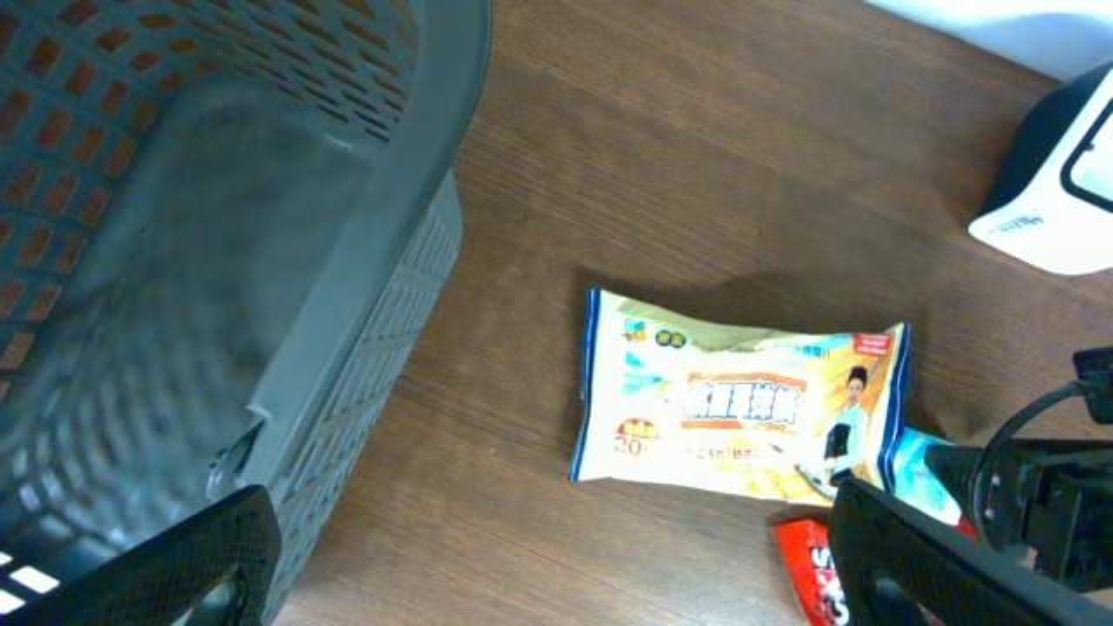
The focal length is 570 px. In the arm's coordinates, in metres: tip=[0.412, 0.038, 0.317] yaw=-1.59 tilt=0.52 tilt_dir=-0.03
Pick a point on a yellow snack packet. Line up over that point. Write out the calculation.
Yellow snack packet: at (736, 409)
Going straight down, the gripper lands at: (555, 387)
Gap right in the image ~ 0.125 m
Gap up in the image ~ -0.013 m
Image right, in the arm's axes = (cos(yaw), sin(yaw)) = (cos(-1.59), sin(-1.59)) = (-0.019, -1.000)
Image up, in the arm's axes = (-sin(yaw), cos(yaw)) = (1.000, -0.019)
Move = gap right * image right + gap up * image up = 0.125 * (-0.019, -1.000) + (-0.013) * (1.000, -0.019) = (-0.015, -0.125) m
New position = tip + move = (0.412, 0.038) + (-0.015, -0.125) = (0.397, -0.087) m
Length of the move = sqrt((-0.015)**2 + (-0.125)**2) = 0.126 m
Lined up to begin with (within 0.02 m)? 0.126 >= 0.02, so no
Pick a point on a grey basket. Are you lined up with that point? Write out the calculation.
Grey basket: at (226, 270)
Going straight down, the gripper lands at: (555, 387)
Gap right in the image ~ -0.236 m
Gap up in the image ~ 0.082 m
Image right, in the arm's axes = (cos(yaw), sin(yaw)) = (cos(-1.59), sin(-1.59)) = (-0.019, -1.000)
Image up, in the arm's axes = (-sin(yaw), cos(yaw)) = (1.000, -0.019)
Move = gap right * image right + gap up * image up = -0.236 * (-0.019, -1.000) + 0.082 * (1.000, -0.019) = (0.086, 0.234) m
New position = tip + move = (0.412, 0.038) + (0.086, 0.234) = (0.498, 0.272) m
Length of the move = sqrt(0.086**2 + 0.234**2) = 0.249 m
Lined up (within 0.02 m)? 0.249 >= 0.02, so no
